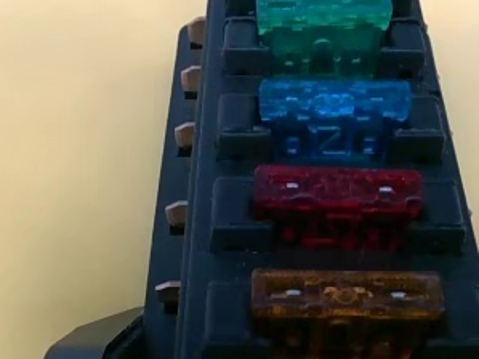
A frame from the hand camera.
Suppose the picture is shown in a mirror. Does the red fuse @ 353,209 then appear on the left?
yes
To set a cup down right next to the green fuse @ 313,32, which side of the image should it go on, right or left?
right
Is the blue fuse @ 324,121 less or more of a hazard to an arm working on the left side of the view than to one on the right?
less
